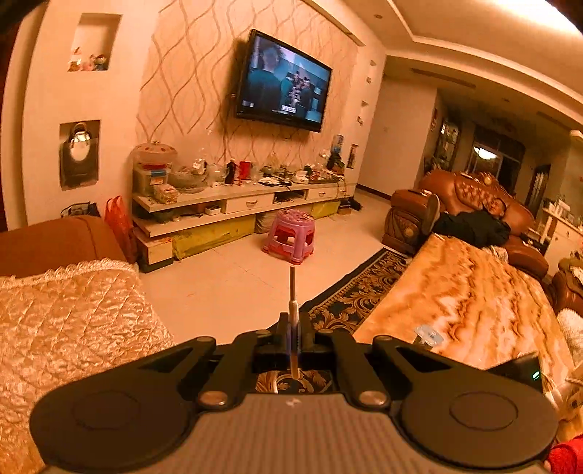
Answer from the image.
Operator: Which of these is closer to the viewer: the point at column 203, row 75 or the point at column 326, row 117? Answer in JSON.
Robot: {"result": "point at column 203, row 75"}
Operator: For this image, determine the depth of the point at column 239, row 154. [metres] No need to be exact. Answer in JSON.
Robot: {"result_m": 2.0}
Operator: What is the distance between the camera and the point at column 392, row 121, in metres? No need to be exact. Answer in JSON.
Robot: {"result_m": 3.4}
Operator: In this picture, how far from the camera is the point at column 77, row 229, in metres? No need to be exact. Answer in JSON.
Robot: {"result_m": 0.6}
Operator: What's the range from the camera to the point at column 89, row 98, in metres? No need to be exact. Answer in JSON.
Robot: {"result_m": 0.9}
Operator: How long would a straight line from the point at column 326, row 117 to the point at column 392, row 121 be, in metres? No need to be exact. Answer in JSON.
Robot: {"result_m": 1.4}
